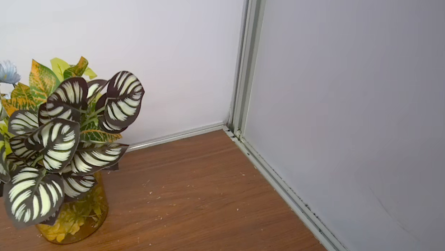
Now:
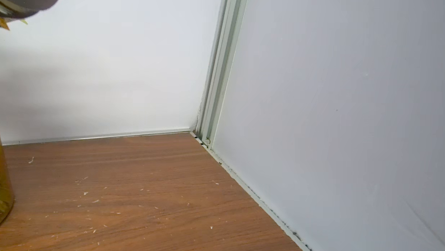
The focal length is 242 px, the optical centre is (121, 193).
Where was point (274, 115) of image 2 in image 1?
[289, 116]
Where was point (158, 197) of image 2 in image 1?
[201, 190]
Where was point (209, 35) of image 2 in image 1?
[234, 50]
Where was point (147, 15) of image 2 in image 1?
[181, 50]
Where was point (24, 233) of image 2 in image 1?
[119, 223]
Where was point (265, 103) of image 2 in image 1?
[282, 106]
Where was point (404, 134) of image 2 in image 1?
[367, 141]
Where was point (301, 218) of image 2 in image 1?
[311, 194]
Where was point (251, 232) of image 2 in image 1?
[266, 210]
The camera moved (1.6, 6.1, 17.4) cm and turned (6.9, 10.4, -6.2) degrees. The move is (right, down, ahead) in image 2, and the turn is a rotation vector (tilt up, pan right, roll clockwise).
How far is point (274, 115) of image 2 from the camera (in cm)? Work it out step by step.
Same point in image 1: (289, 116)
Lens distortion: small, but non-square pixels can throw off triangulation
Estimated depth ~ 36.4 cm
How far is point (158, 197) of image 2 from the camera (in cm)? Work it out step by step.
Same point in image 1: (201, 190)
Lens distortion: small
With the camera's turn undone = (201, 190) rotated by (-6.9, -10.4, 6.2) degrees = (153, 225)
Shift in y = 225 - 197 = 28 px
Pixels from centre = 225 - 193 = 32 px
Depth = (focal length * move down - pixels from centre * move ahead) / shift = (242 * 6.1 - 32 * 17.4) / 28 = (1476.2 - 556.8) / 28 = 919.4 / 28 = 32.8 cm
